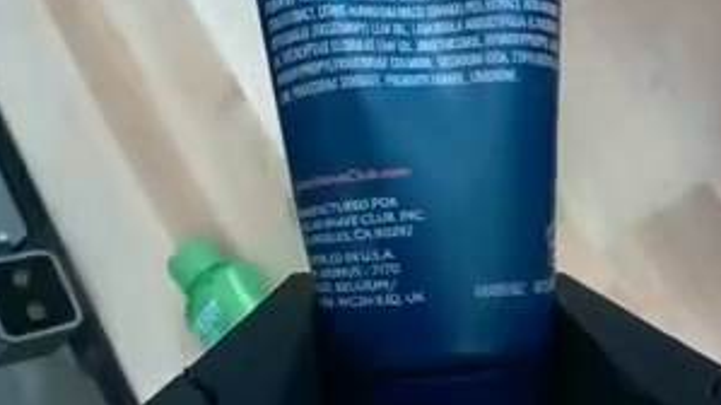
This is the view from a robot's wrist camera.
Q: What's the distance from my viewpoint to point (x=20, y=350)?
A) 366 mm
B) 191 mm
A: A
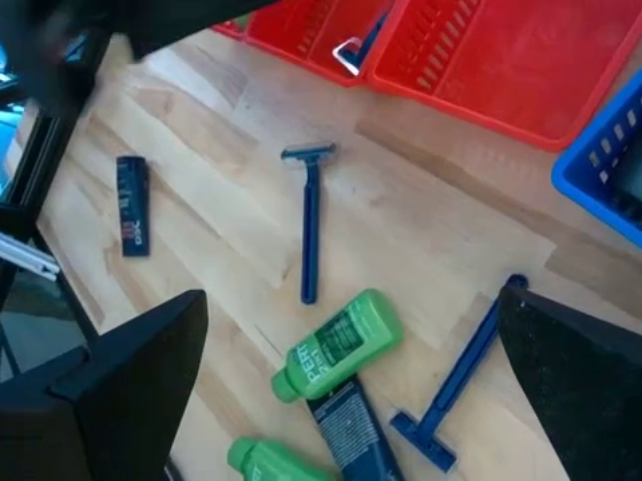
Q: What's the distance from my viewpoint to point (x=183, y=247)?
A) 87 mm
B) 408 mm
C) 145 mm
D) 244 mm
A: B
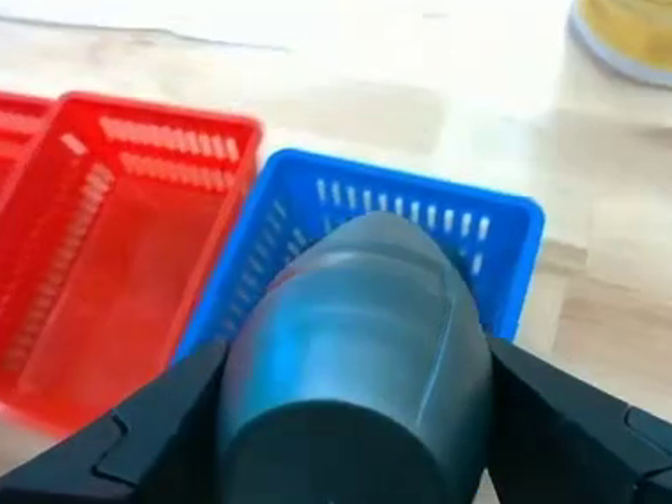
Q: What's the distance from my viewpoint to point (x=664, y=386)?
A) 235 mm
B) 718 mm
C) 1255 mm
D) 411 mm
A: A
